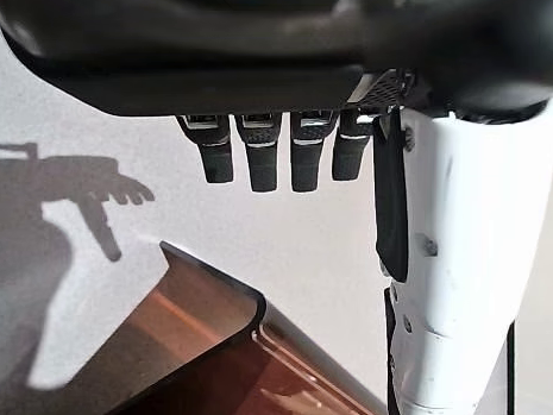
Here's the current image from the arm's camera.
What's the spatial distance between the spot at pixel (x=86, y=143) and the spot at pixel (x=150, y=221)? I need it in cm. 11.8 centimeters.
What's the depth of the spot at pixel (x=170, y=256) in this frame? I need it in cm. 49.7 centimeters.
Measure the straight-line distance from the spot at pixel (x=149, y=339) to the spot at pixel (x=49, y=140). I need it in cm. 26.4 centimeters.
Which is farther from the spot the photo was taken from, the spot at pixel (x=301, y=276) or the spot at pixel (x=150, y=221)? The spot at pixel (x=301, y=276).
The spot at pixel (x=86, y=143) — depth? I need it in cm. 45.6 centimeters.
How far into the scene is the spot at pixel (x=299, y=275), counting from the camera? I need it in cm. 60.8 centimeters.
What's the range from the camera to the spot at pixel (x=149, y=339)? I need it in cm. 48.5 centimeters.
